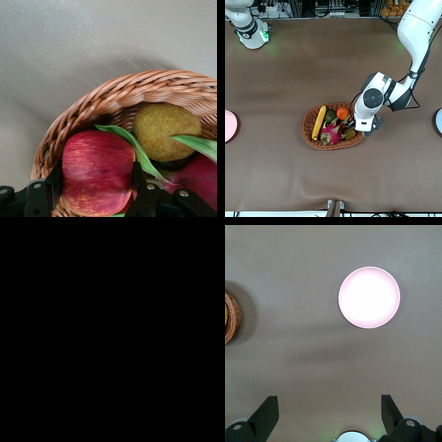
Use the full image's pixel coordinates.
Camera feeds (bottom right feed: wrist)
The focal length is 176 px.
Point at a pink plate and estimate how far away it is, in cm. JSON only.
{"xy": [369, 297], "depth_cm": 57.7}
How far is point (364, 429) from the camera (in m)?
0.70
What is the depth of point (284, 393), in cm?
71.6
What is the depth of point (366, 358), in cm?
63.4
